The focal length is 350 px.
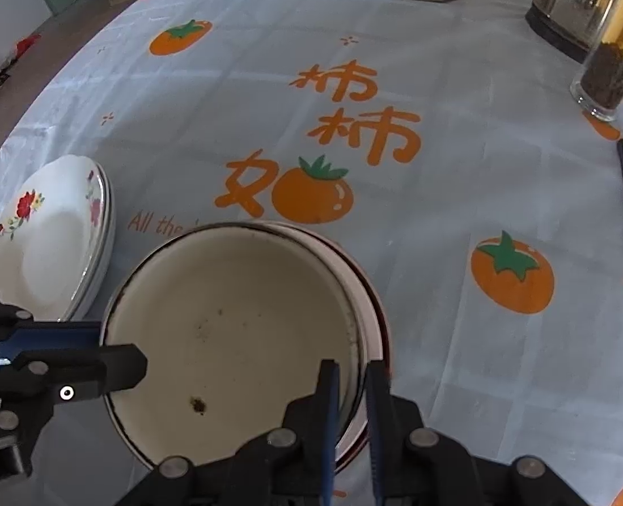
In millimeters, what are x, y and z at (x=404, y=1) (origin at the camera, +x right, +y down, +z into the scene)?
(112, -344, 366)

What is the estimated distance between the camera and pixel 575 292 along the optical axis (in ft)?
0.62

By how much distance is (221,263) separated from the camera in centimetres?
15.5

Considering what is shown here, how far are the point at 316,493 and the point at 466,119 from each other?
29.0cm

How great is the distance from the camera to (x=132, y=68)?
1.201 feet

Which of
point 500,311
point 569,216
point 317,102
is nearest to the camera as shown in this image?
point 500,311

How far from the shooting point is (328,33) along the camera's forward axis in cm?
33.6

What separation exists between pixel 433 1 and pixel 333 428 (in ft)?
1.67

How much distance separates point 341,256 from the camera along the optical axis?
0.464ft

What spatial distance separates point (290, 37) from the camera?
33.9 centimetres

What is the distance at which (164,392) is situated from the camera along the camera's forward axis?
139 mm

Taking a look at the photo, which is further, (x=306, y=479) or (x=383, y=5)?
(x=383, y=5)

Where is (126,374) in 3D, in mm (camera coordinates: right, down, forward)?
(-74, 45, 116)

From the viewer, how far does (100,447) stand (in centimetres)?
18.4

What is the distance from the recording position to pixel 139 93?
1.096ft

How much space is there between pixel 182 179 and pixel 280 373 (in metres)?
0.18

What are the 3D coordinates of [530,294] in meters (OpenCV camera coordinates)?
(0.143, 0.025, 0.194)

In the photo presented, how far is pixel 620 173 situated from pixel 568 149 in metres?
0.06

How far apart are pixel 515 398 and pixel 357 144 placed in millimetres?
210

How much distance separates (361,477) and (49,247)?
0.30 meters

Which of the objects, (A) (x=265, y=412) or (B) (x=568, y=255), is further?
(B) (x=568, y=255)

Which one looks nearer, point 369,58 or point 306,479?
point 306,479

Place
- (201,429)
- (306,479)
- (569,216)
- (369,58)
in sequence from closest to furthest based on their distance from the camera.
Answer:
1. (306,479)
2. (201,429)
3. (569,216)
4. (369,58)
